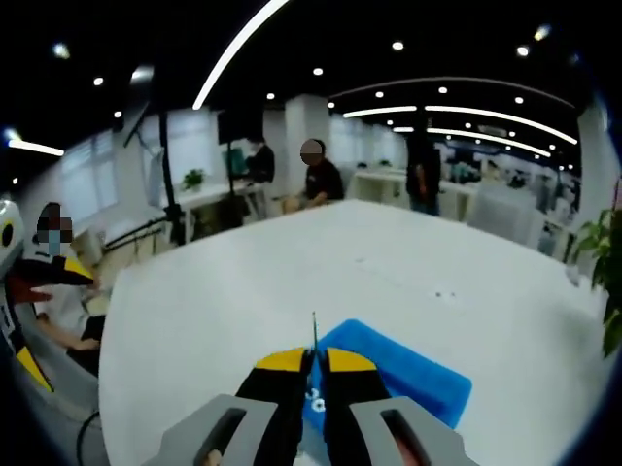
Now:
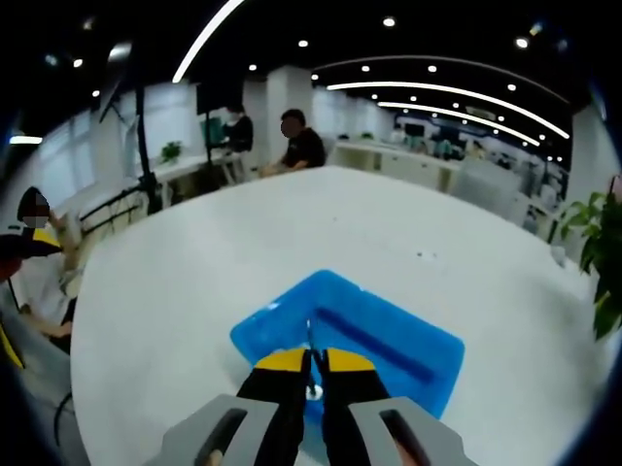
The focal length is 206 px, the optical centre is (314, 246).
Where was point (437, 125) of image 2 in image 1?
[452, 147]
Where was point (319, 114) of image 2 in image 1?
[337, 142]
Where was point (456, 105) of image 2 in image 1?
[468, 125]
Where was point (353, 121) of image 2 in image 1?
[370, 149]
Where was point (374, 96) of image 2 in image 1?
[389, 122]
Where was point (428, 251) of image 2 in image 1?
[446, 291]
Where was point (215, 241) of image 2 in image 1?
[245, 282]
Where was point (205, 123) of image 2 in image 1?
[227, 154]
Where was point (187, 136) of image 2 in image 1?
[209, 164]
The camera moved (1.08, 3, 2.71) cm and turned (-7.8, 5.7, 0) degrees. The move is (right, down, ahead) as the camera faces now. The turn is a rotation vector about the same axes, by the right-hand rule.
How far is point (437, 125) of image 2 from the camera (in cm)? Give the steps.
In image 1: (452, 147)
Lens distortion: too large to triangulate
Depth ≈ 360.1 cm
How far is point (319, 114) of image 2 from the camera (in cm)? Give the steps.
In image 1: (337, 142)
Lens distortion: too large to triangulate
Depth ≈ 425.6 cm
